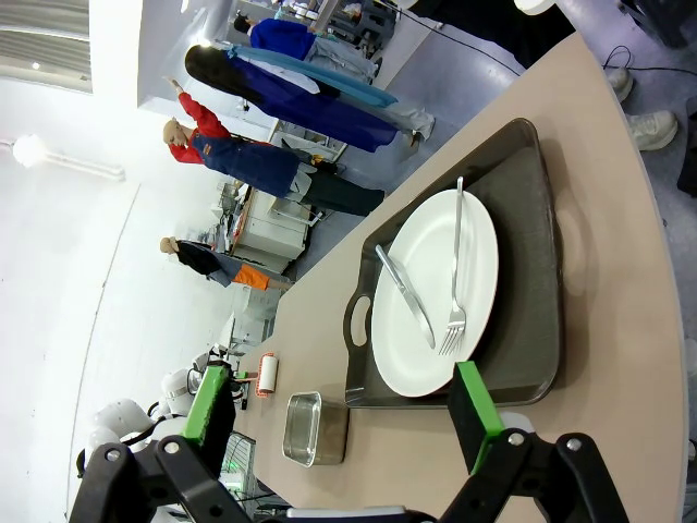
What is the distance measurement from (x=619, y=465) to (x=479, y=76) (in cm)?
216.4

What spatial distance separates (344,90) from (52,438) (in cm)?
505.6

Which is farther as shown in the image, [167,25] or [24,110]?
[24,110]

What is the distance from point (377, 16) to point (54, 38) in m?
3.609

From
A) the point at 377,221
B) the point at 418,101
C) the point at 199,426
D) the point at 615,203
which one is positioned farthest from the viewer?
the point at 418,101

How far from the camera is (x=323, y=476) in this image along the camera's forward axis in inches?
25.15

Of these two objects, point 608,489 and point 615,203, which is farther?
point 615,203

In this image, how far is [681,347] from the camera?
7.71 inches

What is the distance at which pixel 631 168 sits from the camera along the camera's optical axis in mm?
265

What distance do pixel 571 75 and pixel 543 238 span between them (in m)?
0.191

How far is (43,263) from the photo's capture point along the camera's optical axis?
404.0 centimetres

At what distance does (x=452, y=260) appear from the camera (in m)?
0.455

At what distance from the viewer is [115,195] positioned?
15.548 ft

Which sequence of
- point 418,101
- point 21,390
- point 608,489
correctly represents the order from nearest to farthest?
point 608,489
point 418,101
point 21,390

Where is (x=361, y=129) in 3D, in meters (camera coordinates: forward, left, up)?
(2.346, -0.071, 0.864)

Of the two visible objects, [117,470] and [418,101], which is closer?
[117,470]

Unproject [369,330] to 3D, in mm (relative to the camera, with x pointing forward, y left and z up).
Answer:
(617, -32, -97)

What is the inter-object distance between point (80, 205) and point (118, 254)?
0.904 m

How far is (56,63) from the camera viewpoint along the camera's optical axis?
3330mm

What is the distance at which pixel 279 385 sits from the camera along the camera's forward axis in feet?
3.459

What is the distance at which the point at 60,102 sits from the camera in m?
3.821

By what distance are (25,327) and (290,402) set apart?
4998 mm

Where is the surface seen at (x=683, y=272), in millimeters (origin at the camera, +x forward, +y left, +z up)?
(791, -899, -11)
